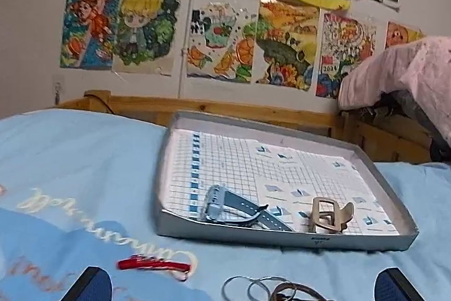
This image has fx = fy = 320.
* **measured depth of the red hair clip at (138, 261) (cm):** 27.1
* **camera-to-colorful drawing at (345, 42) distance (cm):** 123.2
